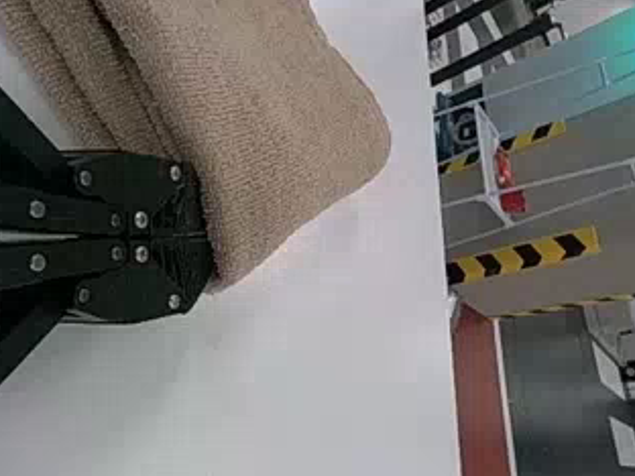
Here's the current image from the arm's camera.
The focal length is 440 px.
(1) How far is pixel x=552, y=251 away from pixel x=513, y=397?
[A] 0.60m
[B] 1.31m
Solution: B
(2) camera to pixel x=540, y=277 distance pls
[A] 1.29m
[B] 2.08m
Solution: B
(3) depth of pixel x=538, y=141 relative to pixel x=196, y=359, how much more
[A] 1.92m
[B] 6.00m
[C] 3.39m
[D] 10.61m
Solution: A
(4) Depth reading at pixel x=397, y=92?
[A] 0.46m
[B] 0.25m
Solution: A
